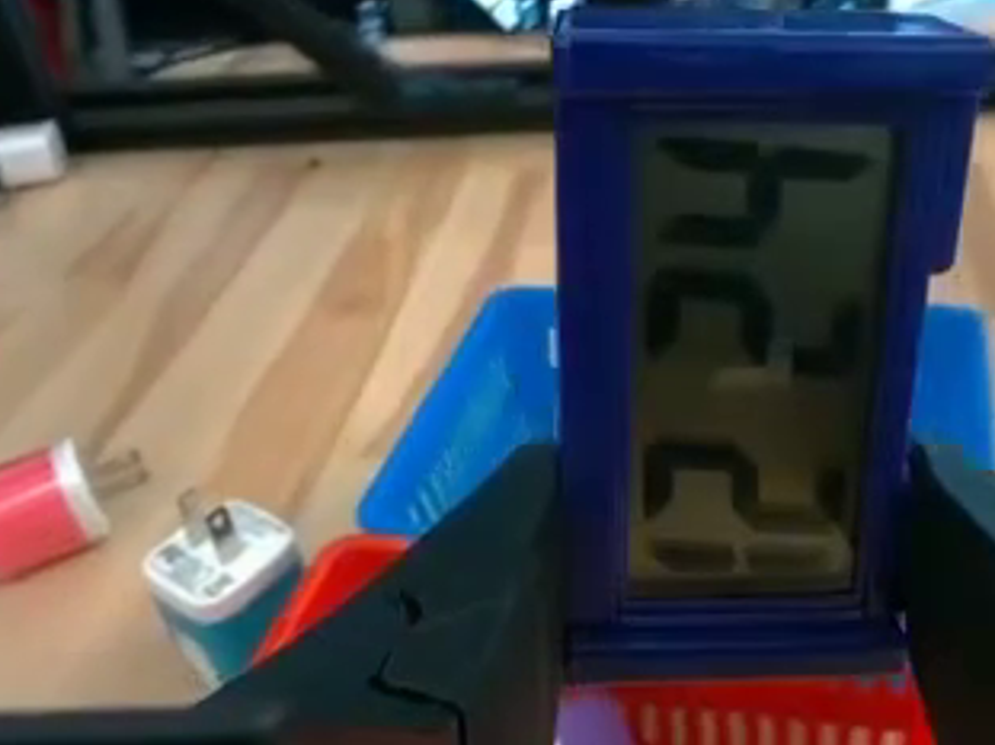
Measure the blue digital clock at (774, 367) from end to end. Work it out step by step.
True size ≈ 5.8 cm
Edges: (774, 14), (774, 673)
Apparent size = 673 - 14 = 659 px
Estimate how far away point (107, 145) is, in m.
0.621
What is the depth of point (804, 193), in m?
0.085
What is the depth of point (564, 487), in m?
0.093
